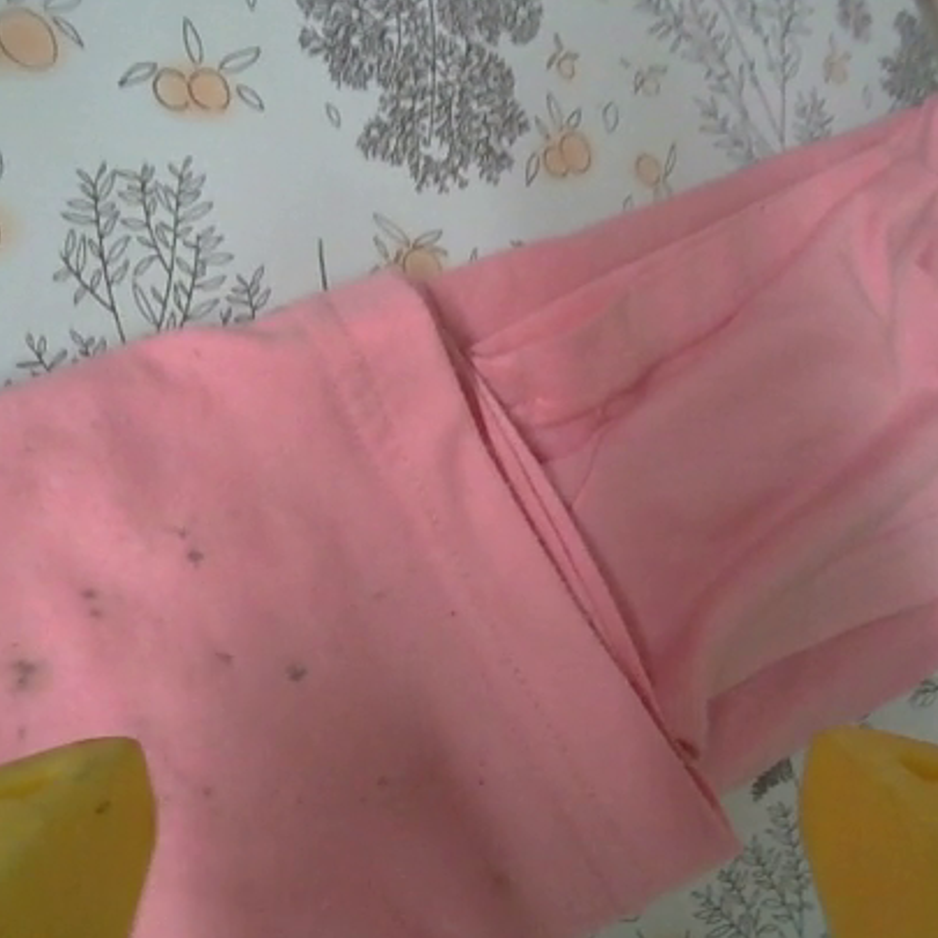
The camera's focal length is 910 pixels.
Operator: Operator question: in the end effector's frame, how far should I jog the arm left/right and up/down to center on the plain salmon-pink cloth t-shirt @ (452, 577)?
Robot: left 0.4cm, then down 3.3cm
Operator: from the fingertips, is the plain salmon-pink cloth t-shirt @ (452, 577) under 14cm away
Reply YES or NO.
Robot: YES
